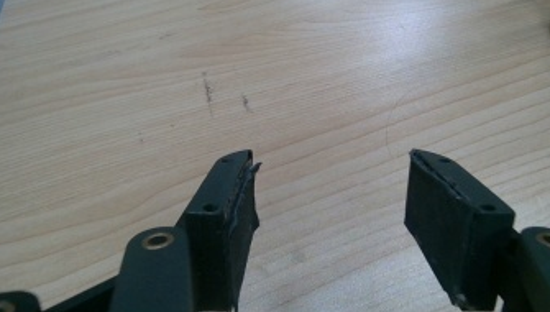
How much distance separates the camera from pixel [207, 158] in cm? 19.4 cm
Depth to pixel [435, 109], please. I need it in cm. 19.5 cm
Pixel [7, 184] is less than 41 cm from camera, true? Yes
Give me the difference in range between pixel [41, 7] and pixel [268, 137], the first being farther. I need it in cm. 12.0 cm
